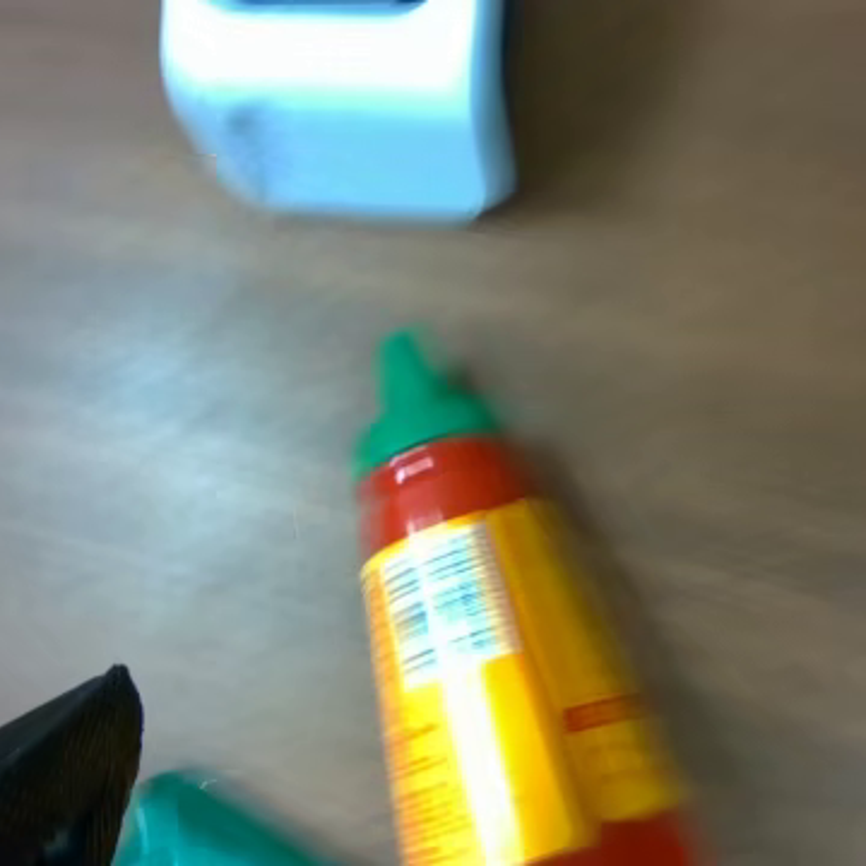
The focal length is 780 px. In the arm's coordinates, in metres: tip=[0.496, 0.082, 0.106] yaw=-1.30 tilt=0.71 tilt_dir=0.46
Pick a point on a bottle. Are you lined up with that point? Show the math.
Bottle: pixel (532, 778)
Going straight down, the gripper lands at: (578, 682)
Error right in the picture ≈ -0.009 m
Error up in the picture ≈ -0.019 m
Picture right, in the arm's axes = (cos(yaw), sin(yaw)) = (cos(-1.30), sin(-1.30)) = (0.267, -0.964)
Picture up, in the arm's axes = (-sin(yaw), cos(yaw)) = (0.964, 0.267)
Move = error right × picture right + error up × picture up = -0.009 × (0.267, -0.964) + (-0.019) × (0.964, 0.267) = (-0.021, 0.004) m
New position = tip + move = (0.496, 0.082) + (-0.021, 0.004) = (0.475, 0.086) m
Length of the move = √((-0.021)² + 0.004²) = 0.021 m
Lined up (within 0.02 m)? 0.021 ≥ 0.02, so no
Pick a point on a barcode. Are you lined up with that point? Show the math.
Barcode: pixel (441, 573)
Going straight down, the gripper lands at: (578, 682)
Error right in the picture ≈ -0.032 m
Error up in the picture ≈ 0.024 m
Picture right, in the arm's axes = (cos(yaw), sin(yaw)) = (cos(-1.30), sin(-1.30)) = (0.267, -0.964)
Picture up, in the arm's axes = (-sin(yaw), cos(yaw)) = (0.964, 0.267)
Move = error right × picture right + error up × picture up = -0.032 × (0.267, -0.964) + 0.024 × (0.964, 0.267) = (0.015, 0.037) m
New position = tip + move = (0.496, 0.082) + (0.015, 0.037) = (0.511, 0.119) m
Length of the move = √(0.015² + 0.037²) = 0.040 m
Lined up (within 0.02 m)? 0.040 ≥ 0.02, so no
